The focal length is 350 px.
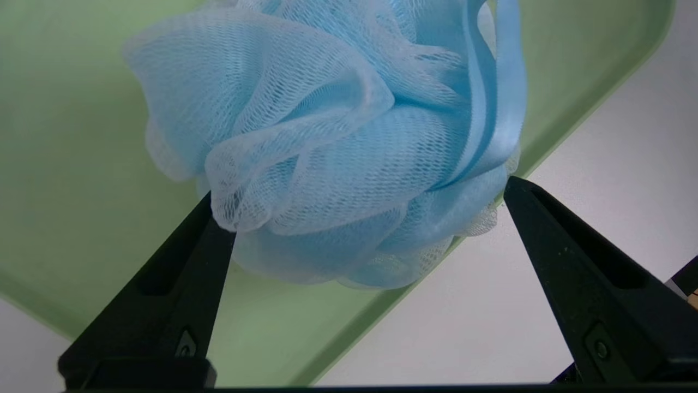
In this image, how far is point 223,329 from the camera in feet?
0.722

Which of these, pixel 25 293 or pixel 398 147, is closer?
pixel 398 147

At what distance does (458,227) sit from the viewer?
10.4cm

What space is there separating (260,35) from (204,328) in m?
0.072

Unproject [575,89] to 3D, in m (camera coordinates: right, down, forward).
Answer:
(0.134, -0.064, 0.205)

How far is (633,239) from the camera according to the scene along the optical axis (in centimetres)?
23.1

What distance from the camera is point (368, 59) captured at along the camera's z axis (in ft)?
0.281

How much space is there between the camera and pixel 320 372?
0.230 meters

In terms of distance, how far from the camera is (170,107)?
0.090 metres

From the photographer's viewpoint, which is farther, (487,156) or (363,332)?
(363,332)

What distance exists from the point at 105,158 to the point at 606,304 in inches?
8.93

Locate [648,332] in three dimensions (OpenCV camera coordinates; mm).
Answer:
(55, 25, 64)

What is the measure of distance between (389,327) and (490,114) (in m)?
0.179

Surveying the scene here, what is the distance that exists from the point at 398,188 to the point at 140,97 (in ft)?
0.547

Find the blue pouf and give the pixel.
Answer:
(338, 153)

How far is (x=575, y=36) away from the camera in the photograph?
198 millimetres

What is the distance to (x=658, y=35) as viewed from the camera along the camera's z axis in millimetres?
202

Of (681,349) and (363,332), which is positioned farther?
(363,332)
